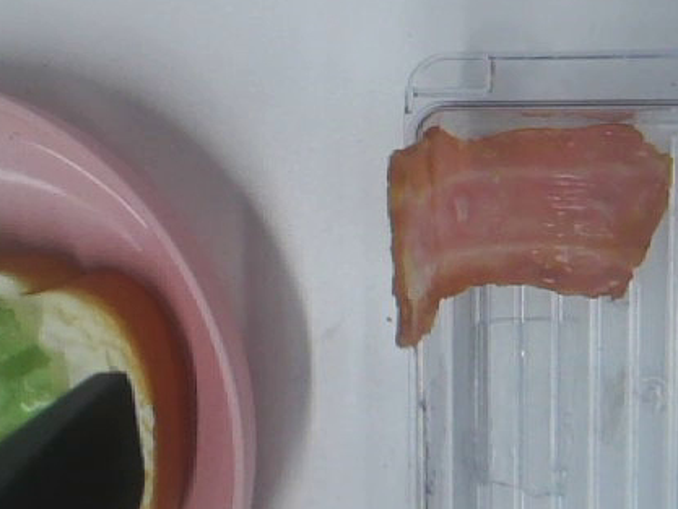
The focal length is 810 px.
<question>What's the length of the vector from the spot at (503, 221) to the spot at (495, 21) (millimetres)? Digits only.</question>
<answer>59</answer>
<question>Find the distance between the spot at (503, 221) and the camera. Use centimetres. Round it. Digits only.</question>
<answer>23</answer>
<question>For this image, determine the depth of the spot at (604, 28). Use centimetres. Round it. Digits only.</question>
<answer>23</answer>
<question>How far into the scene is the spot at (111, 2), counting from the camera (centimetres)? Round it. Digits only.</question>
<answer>25</answer>
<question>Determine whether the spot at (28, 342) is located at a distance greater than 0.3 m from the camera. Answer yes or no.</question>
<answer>No.</answer>
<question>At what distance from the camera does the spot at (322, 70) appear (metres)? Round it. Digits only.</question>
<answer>0.25</answer>
